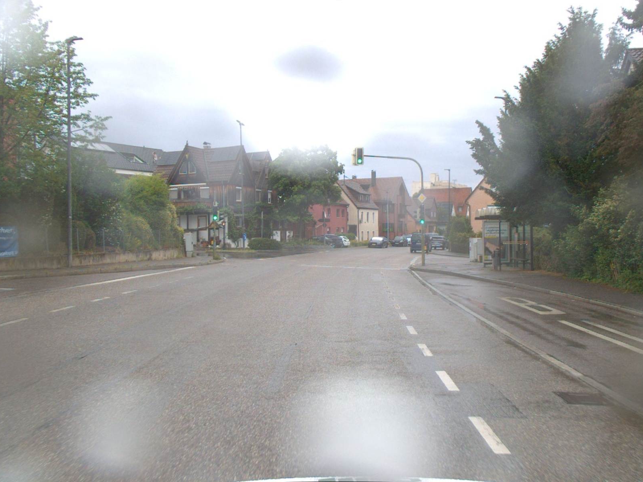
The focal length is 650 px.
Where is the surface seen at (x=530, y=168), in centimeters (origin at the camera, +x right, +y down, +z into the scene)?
(715, -237, 2199)

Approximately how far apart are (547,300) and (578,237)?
5132 millimetres

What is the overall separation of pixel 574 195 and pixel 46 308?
1654 centimetres

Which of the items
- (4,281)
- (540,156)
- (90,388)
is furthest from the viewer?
(540,156)

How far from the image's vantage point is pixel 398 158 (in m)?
37.9

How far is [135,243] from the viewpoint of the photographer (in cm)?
3201

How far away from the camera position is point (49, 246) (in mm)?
25373

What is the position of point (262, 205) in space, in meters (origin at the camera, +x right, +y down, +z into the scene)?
(-6.28, -3.65, 69.33)

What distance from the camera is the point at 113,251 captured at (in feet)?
98.9

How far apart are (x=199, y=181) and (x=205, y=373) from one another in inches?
2315

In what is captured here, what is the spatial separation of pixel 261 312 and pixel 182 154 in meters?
54.2

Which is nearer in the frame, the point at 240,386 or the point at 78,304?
the point at 240,386

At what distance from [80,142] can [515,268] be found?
18.5 meters

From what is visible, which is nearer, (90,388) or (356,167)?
(90,388)

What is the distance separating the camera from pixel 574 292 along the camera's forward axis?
56.5 ft

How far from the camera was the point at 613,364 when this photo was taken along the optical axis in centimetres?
811

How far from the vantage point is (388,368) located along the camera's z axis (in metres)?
7.93

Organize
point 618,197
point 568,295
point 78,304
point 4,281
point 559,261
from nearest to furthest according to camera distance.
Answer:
point 78,304 → point 568,295 → point 618,197 → point 4,281 → point 559,261

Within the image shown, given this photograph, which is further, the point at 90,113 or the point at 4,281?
the point at 90,113

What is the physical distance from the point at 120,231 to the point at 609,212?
2187cm

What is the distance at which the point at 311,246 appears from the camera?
66877 mm

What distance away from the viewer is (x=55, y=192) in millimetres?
25197

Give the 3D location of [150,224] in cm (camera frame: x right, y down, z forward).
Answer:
(-955, -89, 3651)
